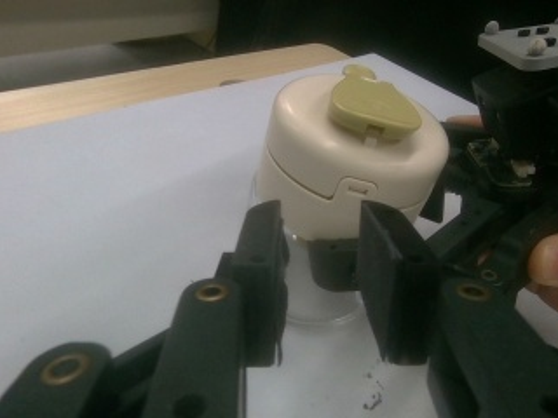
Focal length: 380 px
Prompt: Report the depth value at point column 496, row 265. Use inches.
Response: roughly 5.0 inches

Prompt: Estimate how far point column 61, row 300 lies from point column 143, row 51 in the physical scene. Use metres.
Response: roughly 1.907 metres

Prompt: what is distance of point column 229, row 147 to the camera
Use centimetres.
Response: roughly 32.3 centimetres

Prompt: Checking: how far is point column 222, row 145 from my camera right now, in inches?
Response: roughly 12.8 inches

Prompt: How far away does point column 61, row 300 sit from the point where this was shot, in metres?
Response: roughly 0.196 metres

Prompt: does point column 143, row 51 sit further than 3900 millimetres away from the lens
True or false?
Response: false

